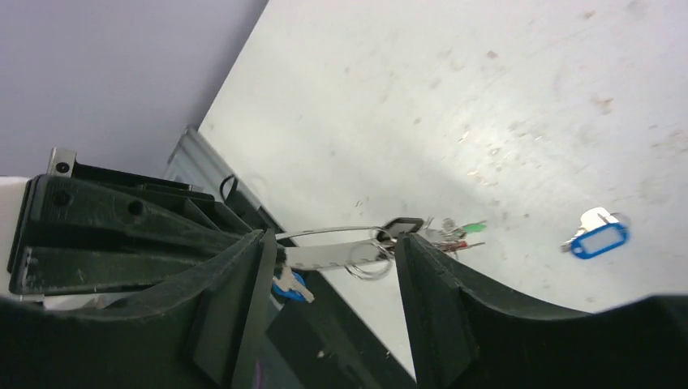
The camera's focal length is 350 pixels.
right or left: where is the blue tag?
right
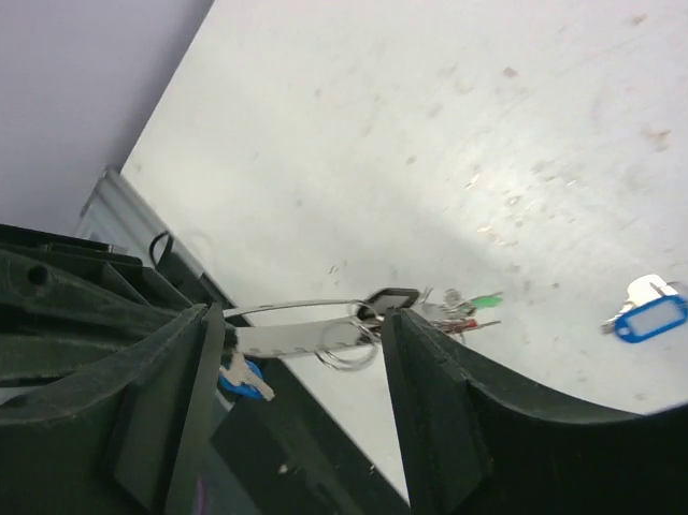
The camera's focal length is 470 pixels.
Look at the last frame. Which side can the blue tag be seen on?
right
